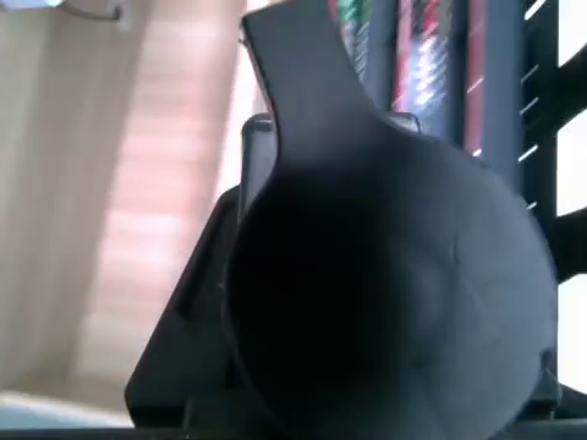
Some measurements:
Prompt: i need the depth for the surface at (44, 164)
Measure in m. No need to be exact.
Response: 0.51 m.

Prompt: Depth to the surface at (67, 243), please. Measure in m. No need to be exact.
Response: 0.57 m.

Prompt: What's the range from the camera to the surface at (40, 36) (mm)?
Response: 481 mm.

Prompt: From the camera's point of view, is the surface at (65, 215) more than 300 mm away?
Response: Yes.

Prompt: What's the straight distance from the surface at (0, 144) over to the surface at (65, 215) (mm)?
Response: 147 mm.

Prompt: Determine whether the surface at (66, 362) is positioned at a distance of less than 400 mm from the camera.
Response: No.

